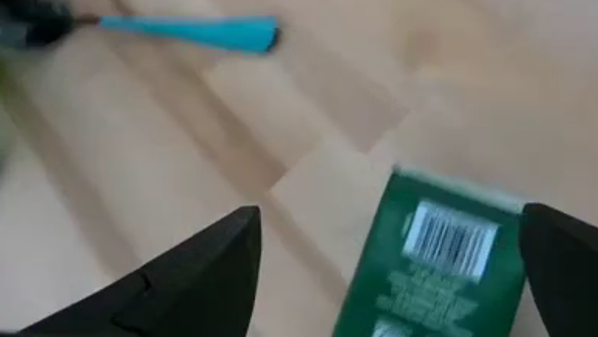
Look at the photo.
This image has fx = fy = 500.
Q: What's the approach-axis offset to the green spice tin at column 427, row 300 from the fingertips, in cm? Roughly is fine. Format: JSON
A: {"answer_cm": 5}
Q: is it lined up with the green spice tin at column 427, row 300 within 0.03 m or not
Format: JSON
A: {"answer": false}
